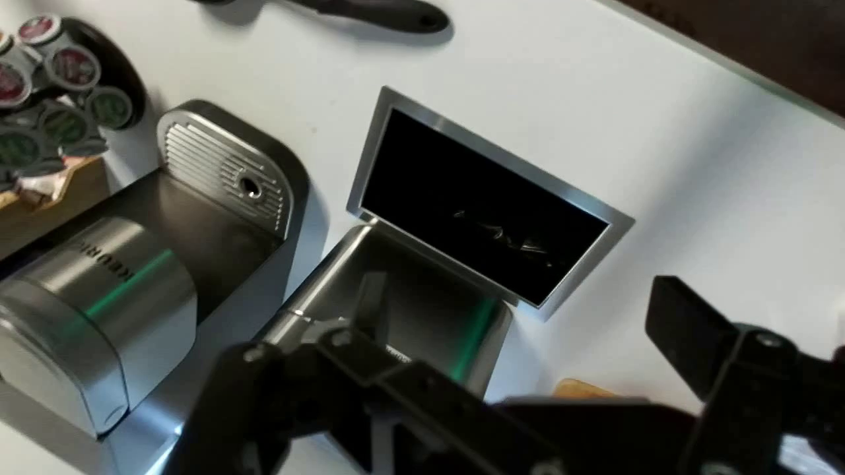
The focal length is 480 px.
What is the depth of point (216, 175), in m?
0.614
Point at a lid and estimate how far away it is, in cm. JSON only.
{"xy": [497, 220], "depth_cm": 54.1}
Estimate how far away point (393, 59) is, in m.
0.475
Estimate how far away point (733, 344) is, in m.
0.123
